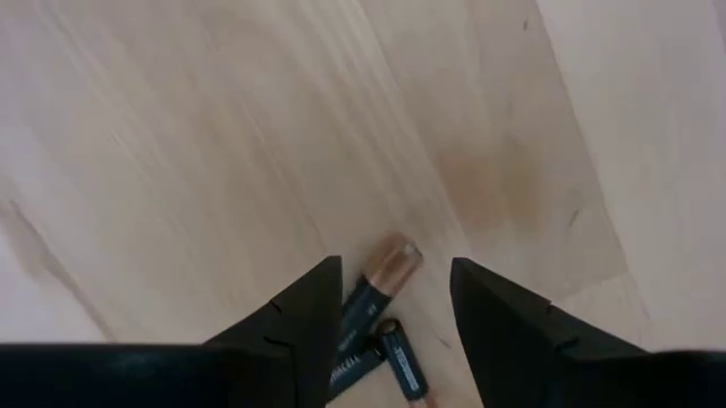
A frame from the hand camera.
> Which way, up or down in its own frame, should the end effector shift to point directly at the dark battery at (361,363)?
In the gripper frame, the vertical direction toward the dark battery at (361,363) is down.
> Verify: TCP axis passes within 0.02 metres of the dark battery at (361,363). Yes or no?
no
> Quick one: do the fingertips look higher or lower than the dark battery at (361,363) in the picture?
The fingertips are higher in the picture.
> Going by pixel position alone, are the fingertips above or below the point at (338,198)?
In the image, the fingertips are below the point at (338,198).
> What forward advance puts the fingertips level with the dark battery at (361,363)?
The dark battery at (361,363) lies ahead of the gripper tips, along the gripper axis, by 1.0 centimetres.
